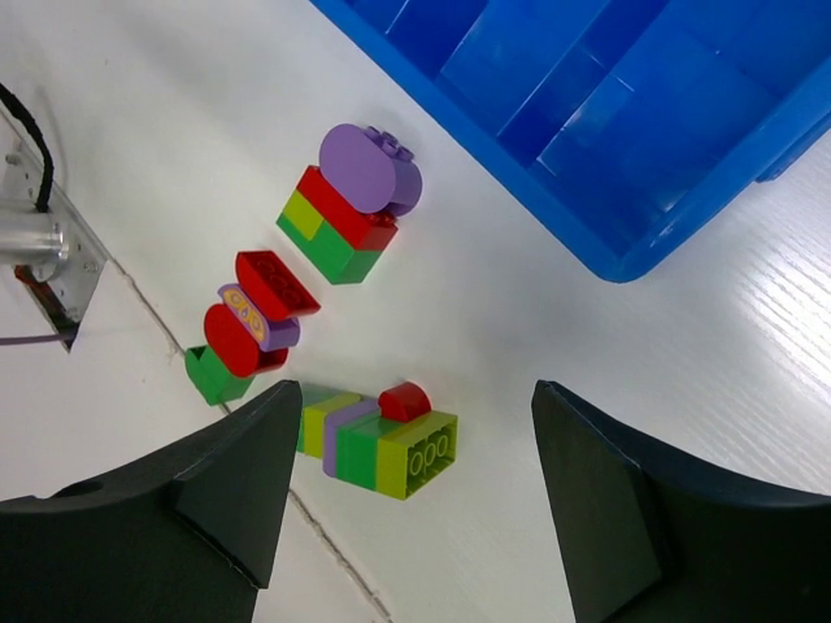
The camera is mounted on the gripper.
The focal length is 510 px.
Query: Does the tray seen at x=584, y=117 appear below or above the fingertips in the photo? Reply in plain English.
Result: In the photo, the tray seen at x=584, y=117 is above the fingertips.
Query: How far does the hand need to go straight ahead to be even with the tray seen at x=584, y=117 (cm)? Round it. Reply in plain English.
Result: I'd say 17 cm.
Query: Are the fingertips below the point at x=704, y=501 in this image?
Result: No.
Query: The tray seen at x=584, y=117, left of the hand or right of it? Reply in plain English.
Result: The tray seen at x=584, y=117? right.
